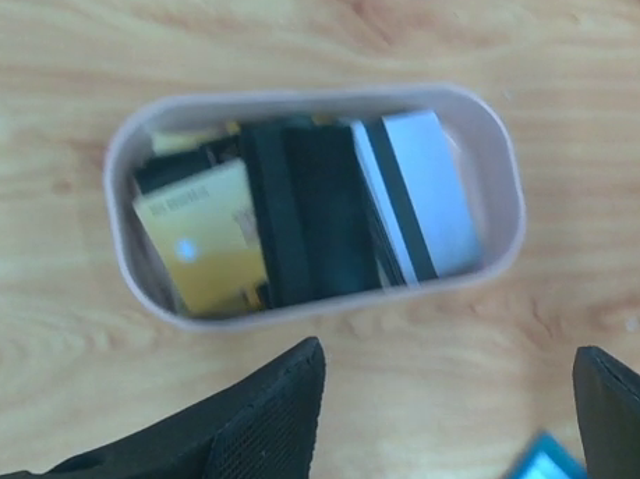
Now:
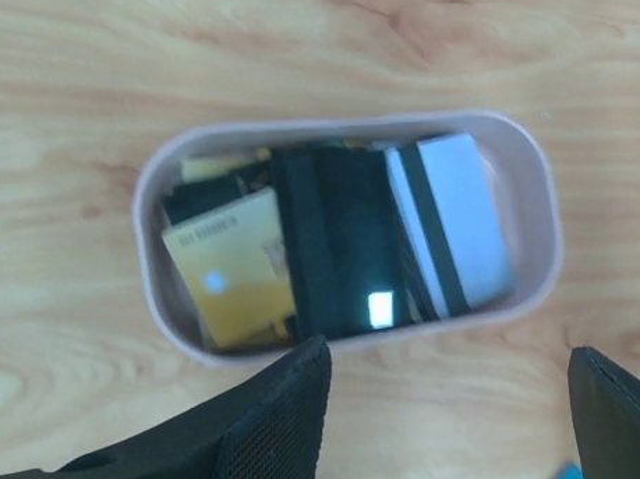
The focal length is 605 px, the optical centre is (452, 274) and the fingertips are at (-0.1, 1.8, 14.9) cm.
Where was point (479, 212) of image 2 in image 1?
[445, 185]
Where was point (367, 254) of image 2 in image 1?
[336, 224]
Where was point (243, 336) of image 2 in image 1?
[215, 303]
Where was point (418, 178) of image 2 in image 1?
[385, 152]
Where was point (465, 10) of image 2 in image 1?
out of view
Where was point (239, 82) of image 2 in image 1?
[207, 63]
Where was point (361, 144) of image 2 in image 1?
[329, 120]
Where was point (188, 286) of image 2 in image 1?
[160, 254]
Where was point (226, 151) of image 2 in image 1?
[196, 125]
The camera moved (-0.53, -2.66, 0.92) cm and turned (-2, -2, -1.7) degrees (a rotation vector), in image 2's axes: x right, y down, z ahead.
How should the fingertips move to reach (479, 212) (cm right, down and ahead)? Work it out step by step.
In image 1: (445, 185)
Lens distortion: small
Corrected for the turn = (445, 185) rotated by (2, 2, 1.7) degrees = (469, 163)
Shift in y = 163 - 212 = -49 px
Pixels from centre = 163 - 274 = -111 px
Depth = (focal length * move down - pixels from centre * move ahead) / shift = (605 * (-2.66) - (-111) * 0.92) / (-49) = (-1609.3 - (-102.12)) / (-49) = -1507.18 / (-49) = 30.8 cm
Right of the camera = (x - centre x) * depth / focal length = (479 - 452) * 30.8 / 605 = 1.4 cm
Down from the camera = (y - centre y) * depth / focal length = (212 - 274) * 30.8 / 605 = -3.2 cm
From the fingertips = (right, down, depth) - fingertips = (1.4, -3.2, 30.8) - (-0.1, 1.8, 14.9) = (1.5, -5.0, 15.9) cm
Between the fingers? no
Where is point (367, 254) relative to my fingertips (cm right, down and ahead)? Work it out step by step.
In image 1: (336, 224)
Lens distortion: small
Corrected for the turn = (336, 224) rotated by (2, 2, 1.7) degrees = (359, 200)
Shift in y = 200 - 254 = -54 px
Pixels from centre = 200 - 274 = -74 px
Depth = (focal length * move down - pixels from centre * move ahead) / shift = (605 * (-2.66) - (-74) * 0.92) / (-54) = (-1609.3 - (-68.08)) / (-54) = -1541.22 / (-54) = 28.5 cm
Right of the camera = (x - centre x) * depth / focal length = (367 - 452) * 28.5 / 605 = -4.0 cm
Down from the camera = (y - centre y) * depth / focal length = (254 - 274) * 28.5 / 605 = -0.9 cm
From the fingertips = (right, down, depth) - fingertips = (-4.0, -0.9, 28.5) - (-0.1, 1.8, 14.9) = (-3.9, -2.7, 13.6) cm
Between the fingers? no
